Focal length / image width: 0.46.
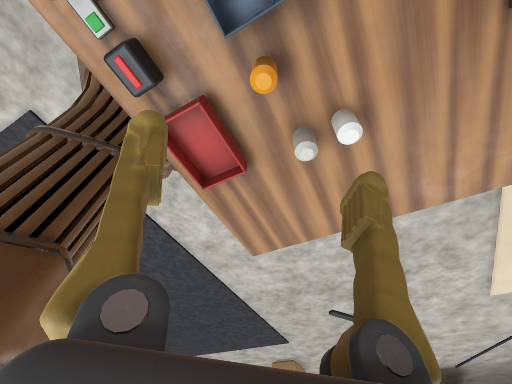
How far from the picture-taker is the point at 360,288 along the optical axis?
3.57 inches

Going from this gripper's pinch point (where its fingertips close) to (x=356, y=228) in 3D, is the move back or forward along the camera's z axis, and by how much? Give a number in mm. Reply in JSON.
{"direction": "back", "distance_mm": 26}

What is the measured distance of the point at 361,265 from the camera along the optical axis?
0.10 m

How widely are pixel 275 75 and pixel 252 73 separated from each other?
0.03m

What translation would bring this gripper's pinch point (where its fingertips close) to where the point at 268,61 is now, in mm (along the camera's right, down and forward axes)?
(11, -138, 154)

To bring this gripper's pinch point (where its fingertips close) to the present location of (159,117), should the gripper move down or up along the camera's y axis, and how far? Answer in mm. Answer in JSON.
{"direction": "up", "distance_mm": 19}

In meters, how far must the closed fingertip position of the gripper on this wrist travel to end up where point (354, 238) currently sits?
0.06

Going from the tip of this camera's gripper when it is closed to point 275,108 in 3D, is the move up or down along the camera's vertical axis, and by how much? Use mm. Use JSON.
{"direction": "up", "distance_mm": 103}

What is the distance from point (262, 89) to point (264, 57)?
4.9cm

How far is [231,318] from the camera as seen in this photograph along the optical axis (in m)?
2.51

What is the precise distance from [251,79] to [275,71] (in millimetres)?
28

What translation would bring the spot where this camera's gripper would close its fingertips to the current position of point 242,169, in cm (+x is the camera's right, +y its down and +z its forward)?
(-2.5, -2.0, 24.7)

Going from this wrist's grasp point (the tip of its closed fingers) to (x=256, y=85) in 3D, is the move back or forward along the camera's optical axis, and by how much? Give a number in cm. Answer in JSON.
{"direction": "forward", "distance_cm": 14.8}

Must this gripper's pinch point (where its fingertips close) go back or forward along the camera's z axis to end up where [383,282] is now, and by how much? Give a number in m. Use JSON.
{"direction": "back", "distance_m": 0.053}

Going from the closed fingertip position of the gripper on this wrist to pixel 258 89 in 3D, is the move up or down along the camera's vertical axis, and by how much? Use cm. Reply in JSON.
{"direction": "up", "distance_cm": 10.4}

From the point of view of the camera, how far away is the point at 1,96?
1138 mm

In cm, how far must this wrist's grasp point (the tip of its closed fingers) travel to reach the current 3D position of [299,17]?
23.8

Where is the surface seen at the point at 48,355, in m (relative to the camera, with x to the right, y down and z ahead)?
(-0.029, 0.023, 0.035)

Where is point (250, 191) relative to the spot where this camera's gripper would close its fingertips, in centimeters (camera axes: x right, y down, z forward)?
(-1.4, 1.4, 31.6)

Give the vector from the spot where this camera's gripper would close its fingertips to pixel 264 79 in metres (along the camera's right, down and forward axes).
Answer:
(0.006, -0.112, 0.143)
